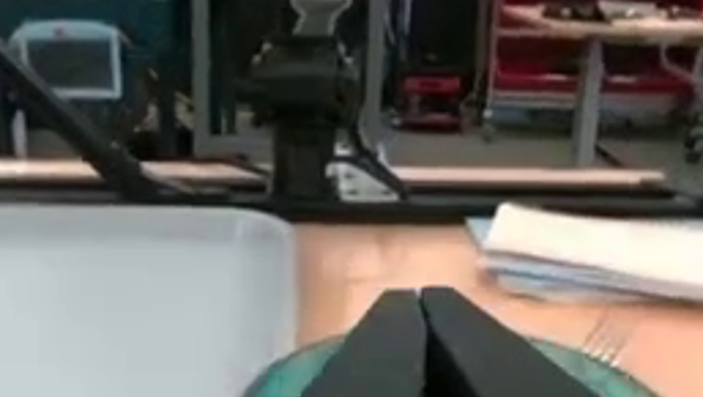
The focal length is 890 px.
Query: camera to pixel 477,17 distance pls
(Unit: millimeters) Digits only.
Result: 3880
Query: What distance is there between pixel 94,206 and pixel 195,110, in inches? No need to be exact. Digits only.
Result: 91
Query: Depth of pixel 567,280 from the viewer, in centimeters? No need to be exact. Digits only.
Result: 63
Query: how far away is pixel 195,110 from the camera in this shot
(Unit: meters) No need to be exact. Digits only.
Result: 2.99
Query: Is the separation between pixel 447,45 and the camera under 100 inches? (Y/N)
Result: N
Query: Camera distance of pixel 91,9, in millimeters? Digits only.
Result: 2852
